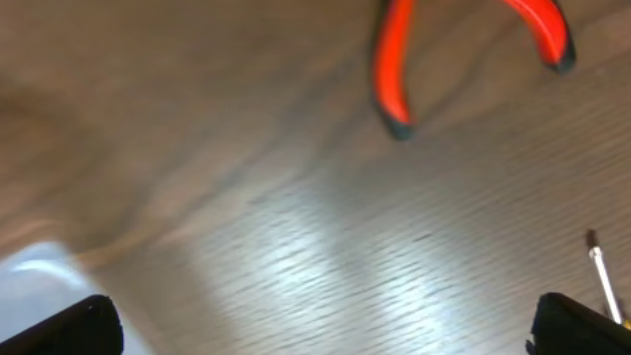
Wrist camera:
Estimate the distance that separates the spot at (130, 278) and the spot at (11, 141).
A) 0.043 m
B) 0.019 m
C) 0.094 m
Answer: C) 0.094 m
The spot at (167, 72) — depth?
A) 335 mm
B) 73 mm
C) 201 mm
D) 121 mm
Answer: C) 201 mm
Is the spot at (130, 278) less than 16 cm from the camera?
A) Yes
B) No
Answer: B) No
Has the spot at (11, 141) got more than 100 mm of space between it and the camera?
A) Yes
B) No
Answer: A) Yes
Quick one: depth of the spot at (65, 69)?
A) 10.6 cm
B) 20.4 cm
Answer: B) 20.4 cm
